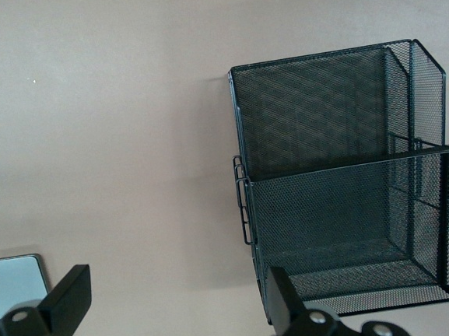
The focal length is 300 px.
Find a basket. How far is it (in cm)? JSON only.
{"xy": [328, 139], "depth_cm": 48.8}
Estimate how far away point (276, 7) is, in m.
0.447
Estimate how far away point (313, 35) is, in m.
0.455
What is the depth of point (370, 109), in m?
0.476
